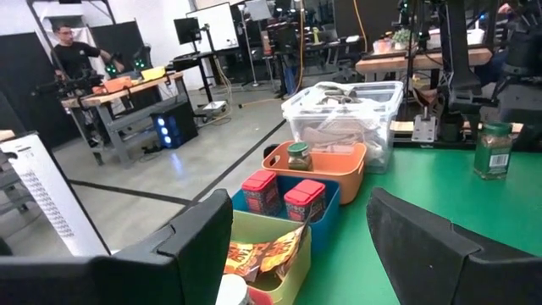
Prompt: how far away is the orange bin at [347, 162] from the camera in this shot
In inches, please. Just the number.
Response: 24.4

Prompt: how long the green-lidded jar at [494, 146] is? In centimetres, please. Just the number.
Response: 10.8

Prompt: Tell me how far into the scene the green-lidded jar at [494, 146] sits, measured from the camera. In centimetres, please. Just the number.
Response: 49.6

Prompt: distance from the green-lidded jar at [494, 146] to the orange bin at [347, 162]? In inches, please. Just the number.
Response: 10.6

